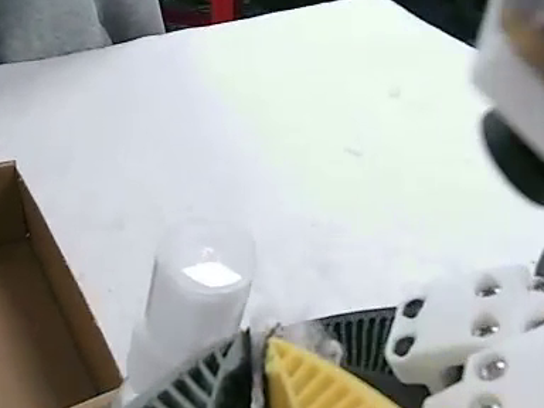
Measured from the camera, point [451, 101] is 50 cm away.
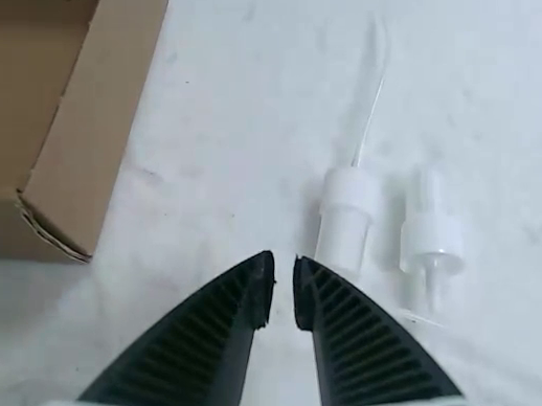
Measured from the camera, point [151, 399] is 8 cm away.
